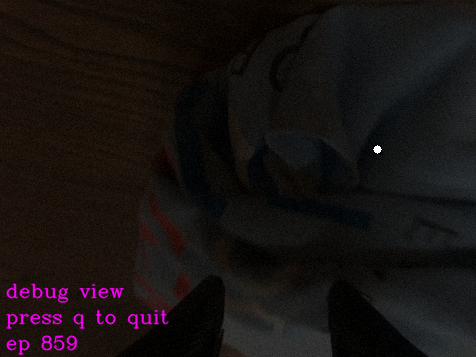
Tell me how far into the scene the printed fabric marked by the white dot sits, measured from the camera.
0.097 m
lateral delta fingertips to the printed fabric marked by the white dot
right 0.030 m
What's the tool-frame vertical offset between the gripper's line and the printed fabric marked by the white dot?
up 0.038 m
